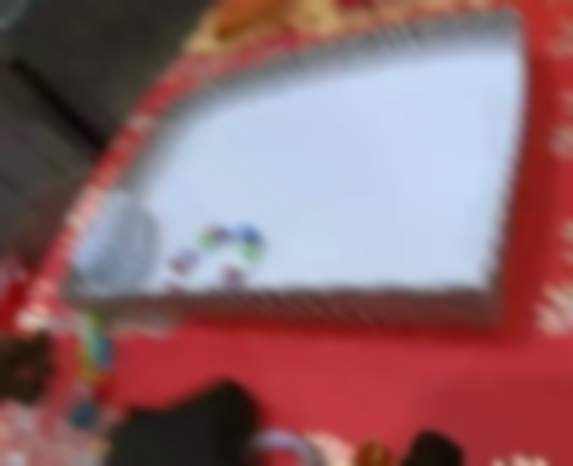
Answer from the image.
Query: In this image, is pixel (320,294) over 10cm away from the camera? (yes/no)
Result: yes
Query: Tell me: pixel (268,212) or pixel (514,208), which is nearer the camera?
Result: pixel (514,208)
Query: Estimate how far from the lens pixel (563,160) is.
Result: 22.8cm
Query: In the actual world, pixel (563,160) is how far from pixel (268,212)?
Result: 18.2cm
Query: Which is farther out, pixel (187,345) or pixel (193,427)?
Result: pixel (187,345)
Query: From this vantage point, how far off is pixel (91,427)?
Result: 29.8cm
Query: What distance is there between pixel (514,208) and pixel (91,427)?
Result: 29.6cm
